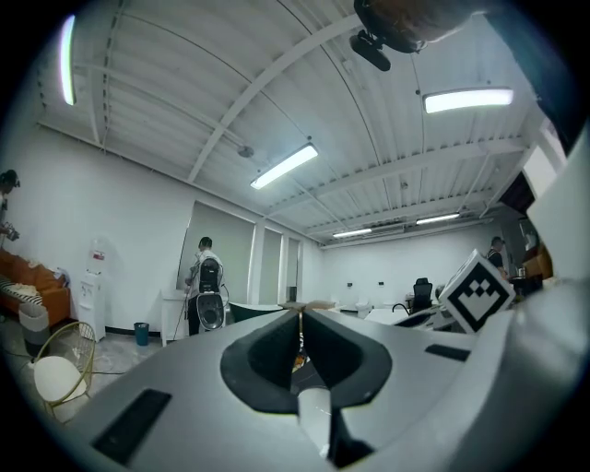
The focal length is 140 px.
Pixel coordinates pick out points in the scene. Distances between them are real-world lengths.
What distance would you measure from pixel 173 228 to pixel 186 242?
34.9 cm

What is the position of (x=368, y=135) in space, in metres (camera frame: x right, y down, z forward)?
(0.904, -1.309, 1.414)

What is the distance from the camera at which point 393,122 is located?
1.159m

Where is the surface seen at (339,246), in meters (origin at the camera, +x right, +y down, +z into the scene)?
(1.540, 0.325, 4.895)

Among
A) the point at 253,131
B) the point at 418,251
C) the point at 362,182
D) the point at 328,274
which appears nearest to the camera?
the point at 253,131

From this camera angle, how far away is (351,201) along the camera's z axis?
297.0 centimetres

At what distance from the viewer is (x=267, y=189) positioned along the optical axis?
269.5cm

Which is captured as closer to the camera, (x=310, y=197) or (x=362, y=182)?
(x=362, y=182)

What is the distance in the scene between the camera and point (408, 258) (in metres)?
3.647

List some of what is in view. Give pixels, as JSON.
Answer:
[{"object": "person", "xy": [205, 253]}]

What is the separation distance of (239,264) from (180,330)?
1.752 m

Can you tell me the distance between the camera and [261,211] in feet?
10.766

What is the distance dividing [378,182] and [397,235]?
239.8 centimetres

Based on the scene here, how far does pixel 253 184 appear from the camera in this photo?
2035 millimetres

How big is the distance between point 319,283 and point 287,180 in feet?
13.032

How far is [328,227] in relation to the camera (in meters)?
4.161

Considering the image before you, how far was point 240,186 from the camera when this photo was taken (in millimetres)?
2586

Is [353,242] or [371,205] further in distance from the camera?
[353,242]
